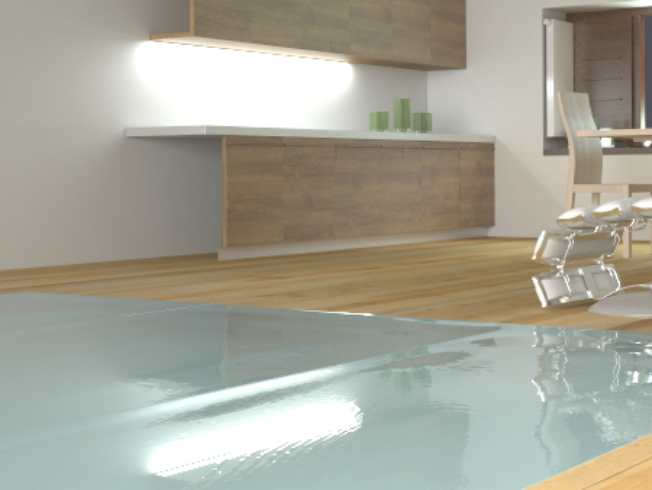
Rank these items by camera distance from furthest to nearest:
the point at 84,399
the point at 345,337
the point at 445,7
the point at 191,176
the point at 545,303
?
1. the point at 445,7
2. the point at 191,176
3. the point at 545,303
4. the point at 345,337
5. the point at 84,399

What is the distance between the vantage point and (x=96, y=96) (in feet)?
25.4

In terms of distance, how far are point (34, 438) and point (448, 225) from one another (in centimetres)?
714

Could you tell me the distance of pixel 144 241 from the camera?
26.5 ft

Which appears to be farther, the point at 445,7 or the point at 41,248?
the point at 445,7

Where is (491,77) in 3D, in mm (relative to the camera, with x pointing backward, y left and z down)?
(-10094, -1315, -1330)

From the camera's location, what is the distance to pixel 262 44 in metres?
8.31

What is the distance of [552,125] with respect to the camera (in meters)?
9.80

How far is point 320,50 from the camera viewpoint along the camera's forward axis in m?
8.77

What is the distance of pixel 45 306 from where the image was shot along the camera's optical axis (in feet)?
17.2

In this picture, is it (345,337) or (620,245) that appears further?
(620,245)

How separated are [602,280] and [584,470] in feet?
9.41

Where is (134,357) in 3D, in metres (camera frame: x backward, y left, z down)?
(-3.78, 0.54, 0.32)

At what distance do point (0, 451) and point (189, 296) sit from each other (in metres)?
3.04

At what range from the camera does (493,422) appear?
2.69 metres

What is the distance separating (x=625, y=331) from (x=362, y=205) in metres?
4.73

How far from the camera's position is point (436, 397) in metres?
3.00

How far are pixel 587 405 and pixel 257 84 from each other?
6.27 metres

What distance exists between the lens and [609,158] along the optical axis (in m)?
9.49

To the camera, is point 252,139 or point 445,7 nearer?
point 252,139

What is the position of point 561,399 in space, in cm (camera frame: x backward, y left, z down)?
(-293, -54, 36)

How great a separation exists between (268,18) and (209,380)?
5.34 meters

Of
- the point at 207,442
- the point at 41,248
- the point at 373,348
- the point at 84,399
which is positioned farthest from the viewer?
the point at 41,248
